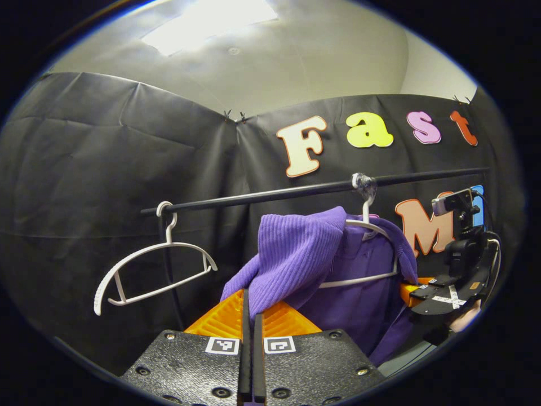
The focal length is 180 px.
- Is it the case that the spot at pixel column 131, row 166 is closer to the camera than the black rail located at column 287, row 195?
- No
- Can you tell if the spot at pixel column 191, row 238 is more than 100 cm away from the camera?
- No
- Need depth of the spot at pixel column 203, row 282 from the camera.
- 57.0 cm
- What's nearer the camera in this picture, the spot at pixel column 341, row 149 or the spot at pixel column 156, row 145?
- The spot at pixel column 156, row 145
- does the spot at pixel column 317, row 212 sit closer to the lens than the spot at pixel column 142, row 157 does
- No
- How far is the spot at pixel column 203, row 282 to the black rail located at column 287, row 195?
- 52.2 cm
